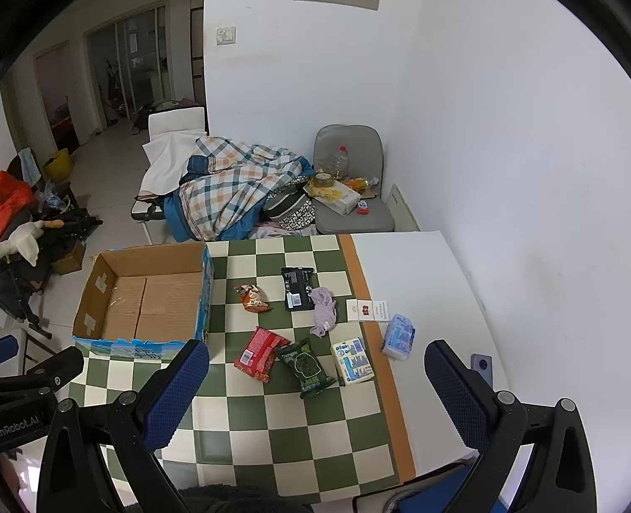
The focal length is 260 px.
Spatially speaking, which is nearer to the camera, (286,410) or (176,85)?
(286,410)

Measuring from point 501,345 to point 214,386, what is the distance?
0.753 metres

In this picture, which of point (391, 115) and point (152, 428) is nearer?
point (152, 428)

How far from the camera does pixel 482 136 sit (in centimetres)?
60.5

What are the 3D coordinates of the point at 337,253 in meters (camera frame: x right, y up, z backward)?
(0.060, 0.009, -0.725)

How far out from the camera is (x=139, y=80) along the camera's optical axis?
2.679m

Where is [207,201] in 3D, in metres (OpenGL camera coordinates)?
(-0.499, 0.260, -1.113)

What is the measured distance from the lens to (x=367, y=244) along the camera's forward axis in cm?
75.9

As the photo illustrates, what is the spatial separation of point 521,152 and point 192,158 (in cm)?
132.5

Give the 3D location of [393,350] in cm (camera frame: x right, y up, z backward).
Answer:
(17.0, -20.4, -52.1)

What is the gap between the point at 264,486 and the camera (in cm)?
33.7

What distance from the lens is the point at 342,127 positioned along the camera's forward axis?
4.008ft

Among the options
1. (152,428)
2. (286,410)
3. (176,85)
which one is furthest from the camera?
(176,85)

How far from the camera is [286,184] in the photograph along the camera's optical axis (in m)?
1.187

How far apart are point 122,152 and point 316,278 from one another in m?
3.336

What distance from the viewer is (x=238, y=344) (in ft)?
1.730

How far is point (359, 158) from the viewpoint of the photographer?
4.295ft

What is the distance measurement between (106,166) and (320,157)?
2.777m

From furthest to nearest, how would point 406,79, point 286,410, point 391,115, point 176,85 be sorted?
1. point 176,85
2. point 391,115
3. point 406,79
4. point 286,410

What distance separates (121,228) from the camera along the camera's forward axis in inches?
64.33

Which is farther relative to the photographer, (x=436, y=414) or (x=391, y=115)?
(x=391, y=115)

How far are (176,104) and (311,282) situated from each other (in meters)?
3.825

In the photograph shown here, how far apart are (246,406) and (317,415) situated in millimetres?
144
